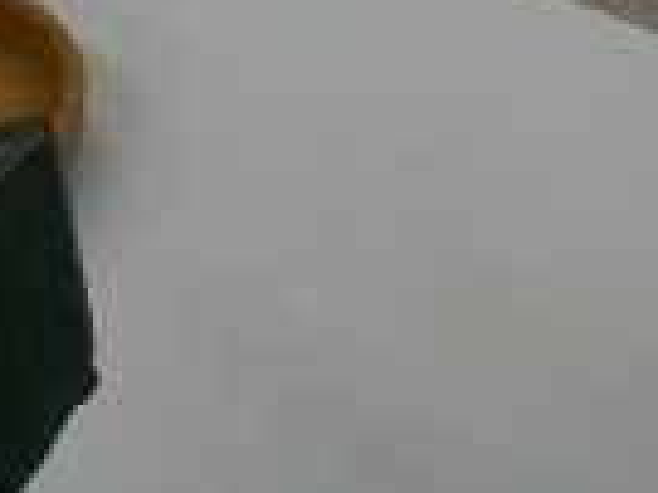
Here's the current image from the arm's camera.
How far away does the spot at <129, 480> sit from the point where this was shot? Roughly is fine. Estimated at 144 mm.
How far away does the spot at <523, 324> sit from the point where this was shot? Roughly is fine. Estimated at 157 mm.
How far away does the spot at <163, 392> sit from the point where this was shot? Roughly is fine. Estimated at 152 mm.
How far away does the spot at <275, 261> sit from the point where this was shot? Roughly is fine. Estimated at 167 mm.
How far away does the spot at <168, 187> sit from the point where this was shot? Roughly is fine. Estimated at 179 mm.
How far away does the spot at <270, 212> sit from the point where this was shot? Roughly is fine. Estimated at 174 mm.
